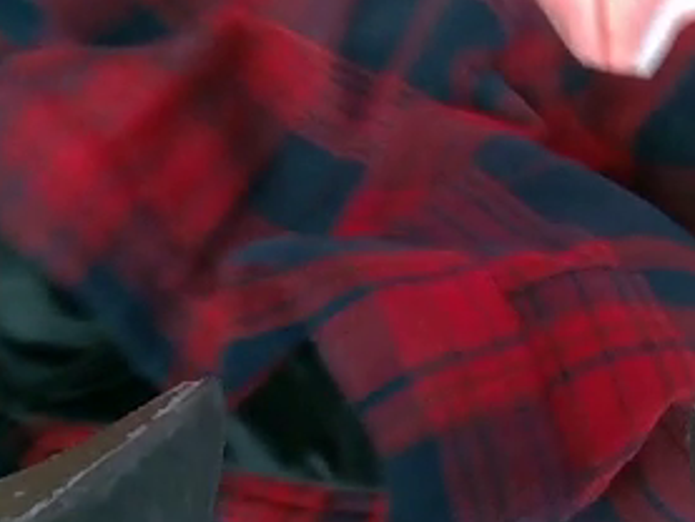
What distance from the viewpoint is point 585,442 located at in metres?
0.204

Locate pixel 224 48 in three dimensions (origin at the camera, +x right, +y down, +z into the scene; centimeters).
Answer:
(-4.6, -7.8, 37.6)

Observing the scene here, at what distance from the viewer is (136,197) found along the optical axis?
0.330 metres

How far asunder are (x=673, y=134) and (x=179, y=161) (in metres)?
0.169

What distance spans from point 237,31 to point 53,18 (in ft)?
0.531

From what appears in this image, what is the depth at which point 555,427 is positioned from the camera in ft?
0.676

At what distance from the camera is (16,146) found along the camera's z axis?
31.9 centimetres

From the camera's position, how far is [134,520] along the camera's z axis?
4.29 inches

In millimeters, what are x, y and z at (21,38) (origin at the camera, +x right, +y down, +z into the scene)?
(-164, -111, 517)

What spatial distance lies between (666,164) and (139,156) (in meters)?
0.176

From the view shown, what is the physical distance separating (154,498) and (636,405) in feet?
0.394

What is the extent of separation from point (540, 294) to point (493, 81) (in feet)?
0.581

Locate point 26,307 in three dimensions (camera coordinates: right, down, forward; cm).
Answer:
(-11.2, 1.7, 36.1)

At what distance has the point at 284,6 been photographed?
40.4 cm

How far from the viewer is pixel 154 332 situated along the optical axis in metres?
0.323

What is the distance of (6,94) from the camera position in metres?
0.323

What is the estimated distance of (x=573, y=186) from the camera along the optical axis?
25.5 cm
